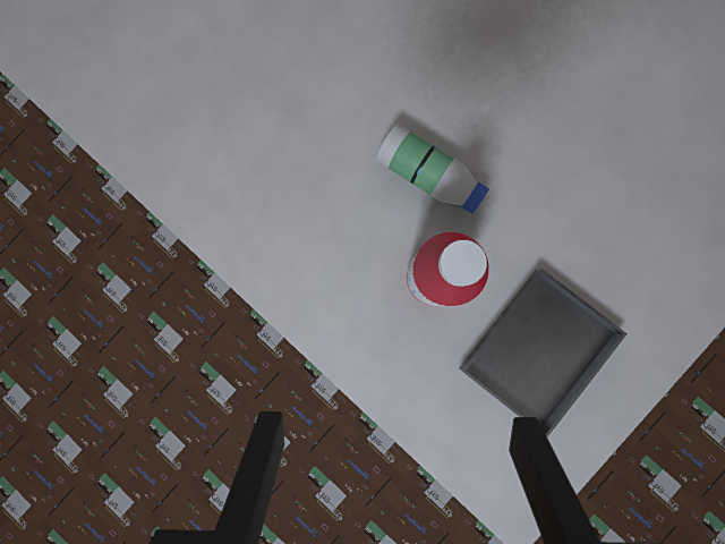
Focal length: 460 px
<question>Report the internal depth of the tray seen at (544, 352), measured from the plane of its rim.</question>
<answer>0.017 metres</answer>
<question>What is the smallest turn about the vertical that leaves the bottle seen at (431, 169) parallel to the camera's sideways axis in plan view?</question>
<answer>34°</answer>
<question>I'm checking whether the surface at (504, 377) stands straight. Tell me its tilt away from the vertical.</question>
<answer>90°</answer>
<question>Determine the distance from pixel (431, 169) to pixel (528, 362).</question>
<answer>0.218 metres</answer>
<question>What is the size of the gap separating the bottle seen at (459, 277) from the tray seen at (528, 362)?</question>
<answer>0.048 metres</answer>
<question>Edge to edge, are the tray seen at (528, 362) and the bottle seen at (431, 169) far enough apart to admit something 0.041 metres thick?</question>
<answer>yes</answer>
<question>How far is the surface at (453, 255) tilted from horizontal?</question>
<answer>0°</answer>
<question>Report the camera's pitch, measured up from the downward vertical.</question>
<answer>5°</answer>
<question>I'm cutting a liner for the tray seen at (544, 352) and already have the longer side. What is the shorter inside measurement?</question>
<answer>0.097 metres</answer>
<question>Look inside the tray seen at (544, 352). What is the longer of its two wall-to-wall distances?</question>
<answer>0.123 metres</answer>
